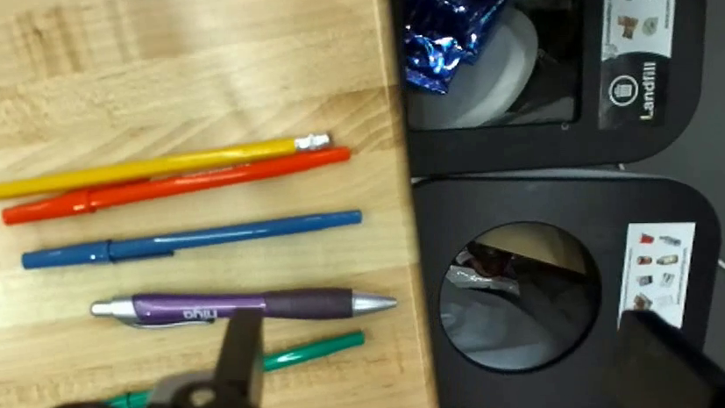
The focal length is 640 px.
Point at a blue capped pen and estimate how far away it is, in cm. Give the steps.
Location: (200, 235)
Opposite edges: (22, 262), (361, 220)
Apparent size = √((361 − 22)² + (262 − 220)²) = 342 px
True size ≈ 15.2 cm
Distance = focal length × true size / apparent size = 640 × 15.2 / 342 = 28.4 cm
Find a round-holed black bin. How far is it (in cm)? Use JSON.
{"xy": [549, 390], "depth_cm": 86.2}
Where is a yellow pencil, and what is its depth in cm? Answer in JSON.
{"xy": [138, 170], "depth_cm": 27.7}
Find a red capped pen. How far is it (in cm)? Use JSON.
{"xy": [200, 181], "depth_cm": 27.8}
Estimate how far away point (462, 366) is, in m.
0.858
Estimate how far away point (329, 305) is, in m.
0.290
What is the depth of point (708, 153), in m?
1.302
